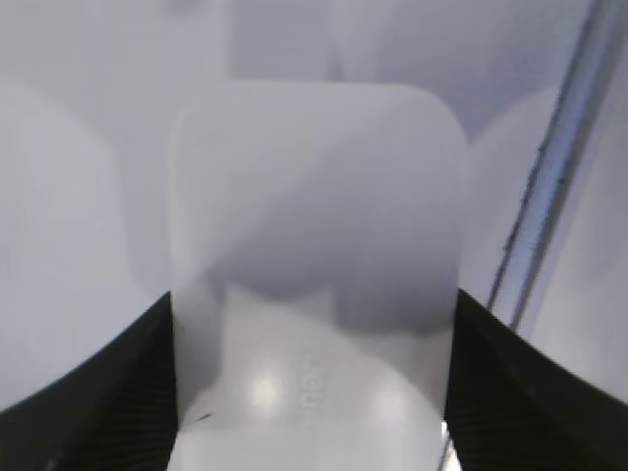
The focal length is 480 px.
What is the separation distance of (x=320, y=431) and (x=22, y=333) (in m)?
0.136

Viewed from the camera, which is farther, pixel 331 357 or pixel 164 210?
pixel 164 210

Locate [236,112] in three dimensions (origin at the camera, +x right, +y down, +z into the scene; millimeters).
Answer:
(-16, -21, 98)

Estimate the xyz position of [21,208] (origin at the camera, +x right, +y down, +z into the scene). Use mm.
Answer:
(-105, -3, 173)

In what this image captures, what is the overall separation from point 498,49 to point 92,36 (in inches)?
5.36

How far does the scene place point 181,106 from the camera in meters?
0.167

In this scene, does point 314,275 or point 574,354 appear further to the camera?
point 574,354

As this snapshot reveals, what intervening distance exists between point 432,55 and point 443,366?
0.347ft

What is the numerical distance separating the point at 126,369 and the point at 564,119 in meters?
0.165

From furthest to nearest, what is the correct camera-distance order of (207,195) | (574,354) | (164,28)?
(574,354), (164,28), (207,195)

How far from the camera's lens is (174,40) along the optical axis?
6.38 inches

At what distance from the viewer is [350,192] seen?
0.101 meters

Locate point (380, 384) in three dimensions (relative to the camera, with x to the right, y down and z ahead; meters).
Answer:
(0.014, 0.037, 0.108)

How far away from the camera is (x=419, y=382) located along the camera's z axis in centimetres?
10.9

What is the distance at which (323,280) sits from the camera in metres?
0.104

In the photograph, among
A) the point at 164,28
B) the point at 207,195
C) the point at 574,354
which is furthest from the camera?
the point at 574,354

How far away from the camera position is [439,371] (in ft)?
0.359

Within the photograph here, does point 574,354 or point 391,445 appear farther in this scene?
point 574,354

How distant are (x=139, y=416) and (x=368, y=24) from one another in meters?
0.135

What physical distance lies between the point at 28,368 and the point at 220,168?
14.6cm

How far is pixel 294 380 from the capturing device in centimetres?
10.7

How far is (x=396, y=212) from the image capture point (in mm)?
103

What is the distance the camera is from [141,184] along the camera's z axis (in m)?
0.174
